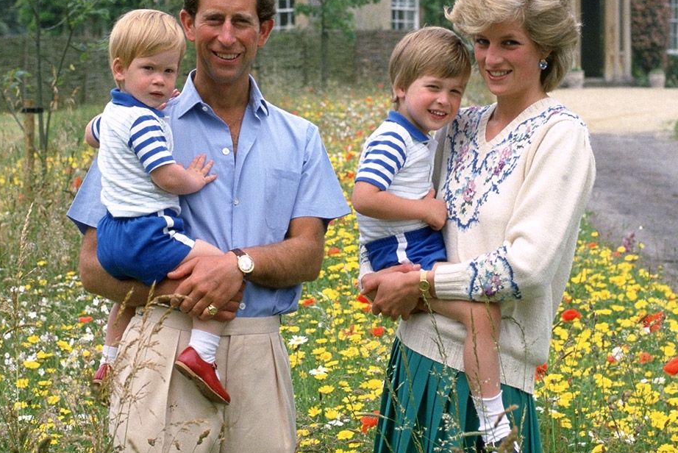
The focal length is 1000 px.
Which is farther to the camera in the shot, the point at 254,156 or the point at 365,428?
the point at 365,428

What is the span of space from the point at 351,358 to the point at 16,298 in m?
2.41

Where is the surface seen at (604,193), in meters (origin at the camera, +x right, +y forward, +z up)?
(3.20, 12.10, 0.39)

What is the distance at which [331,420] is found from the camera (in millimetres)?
4191

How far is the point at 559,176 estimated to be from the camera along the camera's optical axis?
2738mm

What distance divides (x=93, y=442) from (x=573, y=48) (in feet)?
5.77

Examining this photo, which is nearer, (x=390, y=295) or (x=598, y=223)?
(x=390, y=295)

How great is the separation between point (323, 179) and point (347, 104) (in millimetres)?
14731

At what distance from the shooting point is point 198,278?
114 inches

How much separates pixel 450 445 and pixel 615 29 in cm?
3417

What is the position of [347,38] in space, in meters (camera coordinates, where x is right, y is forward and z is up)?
(0.23, 27.41, 5.14)

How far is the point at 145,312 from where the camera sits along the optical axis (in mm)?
2422

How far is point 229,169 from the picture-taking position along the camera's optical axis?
10.3ft

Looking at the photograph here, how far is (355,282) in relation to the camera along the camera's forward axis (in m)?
6.24

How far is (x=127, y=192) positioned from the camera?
9.82 feet

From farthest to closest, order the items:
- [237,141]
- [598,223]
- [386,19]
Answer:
[386,19]
[598,223]
[237,141]

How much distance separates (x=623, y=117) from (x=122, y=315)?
1990 cm

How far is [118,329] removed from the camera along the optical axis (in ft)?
10.4

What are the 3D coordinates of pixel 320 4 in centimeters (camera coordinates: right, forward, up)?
(-54, 2881, 638)

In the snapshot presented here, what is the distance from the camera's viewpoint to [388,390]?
10.5 feet

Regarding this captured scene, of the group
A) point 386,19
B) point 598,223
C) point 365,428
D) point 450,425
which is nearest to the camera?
point 450,425

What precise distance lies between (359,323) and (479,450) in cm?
263

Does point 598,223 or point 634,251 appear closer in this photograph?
point 634,251
